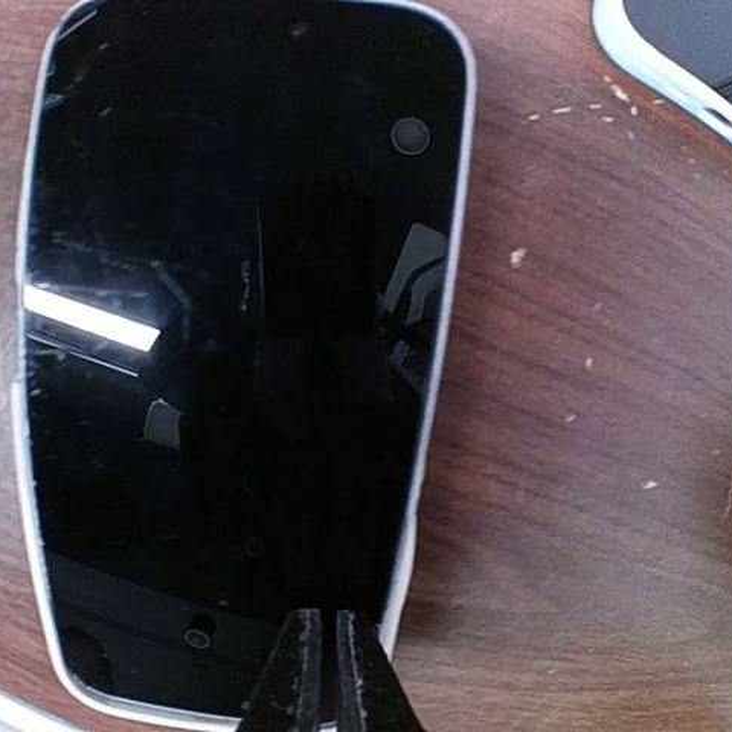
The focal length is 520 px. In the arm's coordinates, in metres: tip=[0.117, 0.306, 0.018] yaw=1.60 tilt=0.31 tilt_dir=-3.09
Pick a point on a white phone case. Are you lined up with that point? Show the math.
White phone case: pixel (432, 400)
Spot straight below the gripper: (330, 639)
Gap right in the picture ≈ 0.018 m
Gap up in the picture ≈ 0.047 m
Picture right, in the arm's axes = (cos(yaw), sin(yaw)) = (cos(1.60), sin(1.60)) = (-0.029, 1.000)
Picture up, in the arm's axes = (-sin(yaw), cos(yaw)) = (-1.000, -0.029)
Move = gap right × picture right + gap up × picture up = 0.018 × (-0.029, 1.000) + 0.047 × (-1.000, -0.029) = (-0.048, 0.017) m
Target = tip + move = (0.117, 0.306) + (-0.048, 0.017) = (0.069, 0.323) m
Length of the move = √((-0.048)² + 0.017²) = 0.051 m
Lined up (within 0.02 m)? 0.051 ≥ 0.02, so no
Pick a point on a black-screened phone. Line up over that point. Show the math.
Black-screened phone: pixel (240, 337)
Spot straight below the gripper: (330, 639)
Gap right in the picture ≈ -0.015 m
Gap up in the picture ≈ 0.059 m
Picture right, in the arm's axes = (cos(yaw), sin(yaw)) = (cos(1.60), sin(1.60)) = (-0.029, 1.000)
Picture up, in the arm's axes = (-sin(yaw), cos(yaw)) = (-1.000, -0.029)
Move = gap right × picture right + gap up × picture up = -0.015 × (-0.029, 1.000) + 0.059 × (-1.000, -0.029) = (-0.059, -0.017) m
Target = tip + move = (0.117, 0.306) + (-0.059, -0.017) = (0.058, 0.289) m
Length of the move = √((-0.059)² + (-0.017)²) = 0.061 m
Already lined up (within 0.02 m)? 0.061 ≥ 0.02, so no
